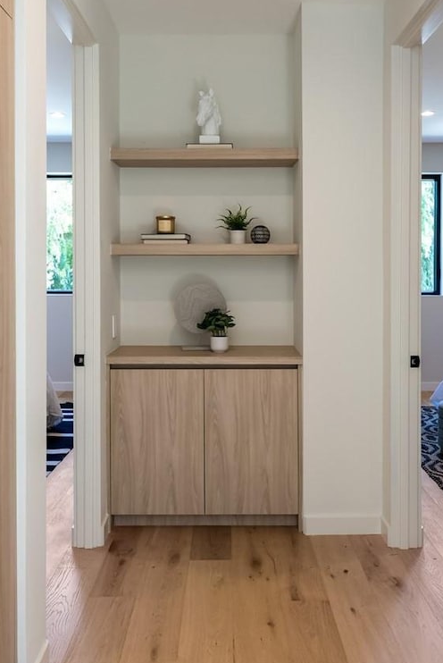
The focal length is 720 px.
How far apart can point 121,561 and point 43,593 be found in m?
0.94

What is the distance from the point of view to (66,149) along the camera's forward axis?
765 cm

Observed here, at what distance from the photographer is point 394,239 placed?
11.0 feet

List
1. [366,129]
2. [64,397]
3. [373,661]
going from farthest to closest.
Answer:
[64,397] > [366,129] > [373,661]

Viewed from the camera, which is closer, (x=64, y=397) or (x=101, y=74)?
(x=101, y=74)

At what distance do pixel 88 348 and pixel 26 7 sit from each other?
163 cm

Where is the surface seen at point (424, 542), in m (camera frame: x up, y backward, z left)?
(-1.01, -3.41, -0.97)

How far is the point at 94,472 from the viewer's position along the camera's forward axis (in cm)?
333

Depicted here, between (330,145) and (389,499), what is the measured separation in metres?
1.73

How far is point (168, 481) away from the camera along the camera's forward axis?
3595mm

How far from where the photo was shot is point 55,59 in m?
4.68

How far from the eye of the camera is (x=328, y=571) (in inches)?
121

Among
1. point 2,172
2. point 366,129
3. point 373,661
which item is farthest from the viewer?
point 366,129

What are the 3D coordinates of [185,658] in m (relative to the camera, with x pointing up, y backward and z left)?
(-1.08, -2.34, 0.12)

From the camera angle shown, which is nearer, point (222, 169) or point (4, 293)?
point (4, 293)

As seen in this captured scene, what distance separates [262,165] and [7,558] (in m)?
2.57

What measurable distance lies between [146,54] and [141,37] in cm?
9

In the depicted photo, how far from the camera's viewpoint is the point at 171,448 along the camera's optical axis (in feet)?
11.7

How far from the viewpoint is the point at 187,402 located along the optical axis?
3575mm

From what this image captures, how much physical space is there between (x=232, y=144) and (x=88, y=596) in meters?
2.38

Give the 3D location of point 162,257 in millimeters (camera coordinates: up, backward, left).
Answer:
(414, -4032, 334)

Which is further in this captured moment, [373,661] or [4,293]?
[373,661]

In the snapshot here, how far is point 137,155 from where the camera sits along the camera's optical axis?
144 inches
